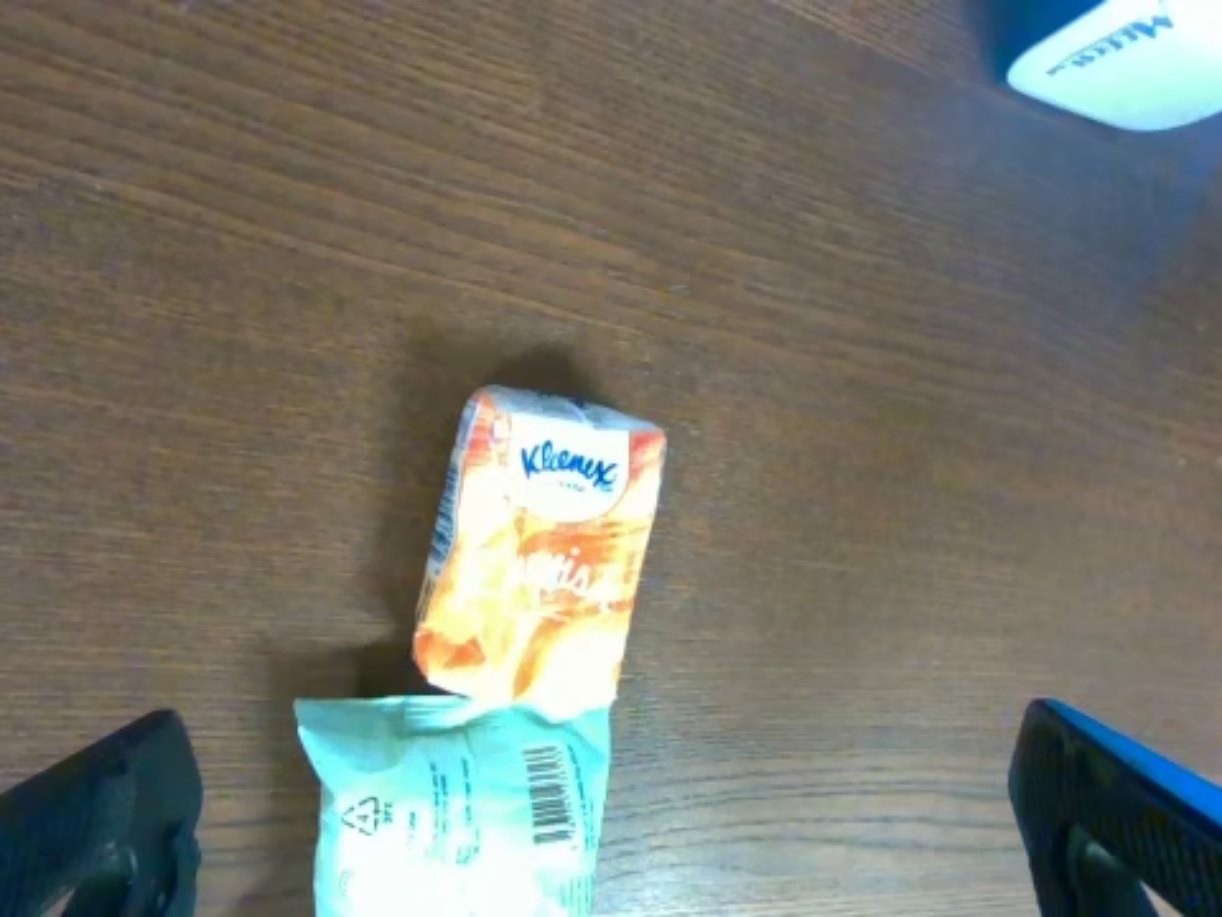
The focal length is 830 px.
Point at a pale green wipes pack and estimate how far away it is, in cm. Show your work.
Location: (464, 785)
Edges: (322, 806), (602, 806)
Apparent size = 602 - 322 = 280 px
Real size: about 7.1 cm
Distance = focal length * real size / apparent size = 830 * 7.1 / 280 = 21.0 cm
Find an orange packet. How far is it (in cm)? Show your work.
Location: (543, 526)
Edges: (505, 701), (570, 400)
Apparent size = sqrt((570 - 505)^2 + (701 - 400)^2) = 308 px
Real size: about 7.9 cm
Distance = focal length * real size / apparent size = 830 * 7.9 / 308 = 21.3 cm
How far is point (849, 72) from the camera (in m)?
0.26
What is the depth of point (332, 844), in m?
0.19
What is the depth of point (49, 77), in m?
0.18
